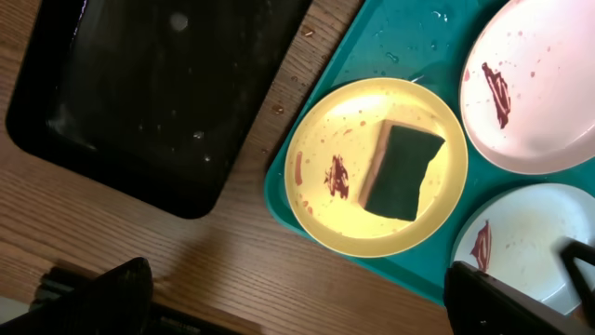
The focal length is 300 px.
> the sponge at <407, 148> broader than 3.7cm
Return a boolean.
true
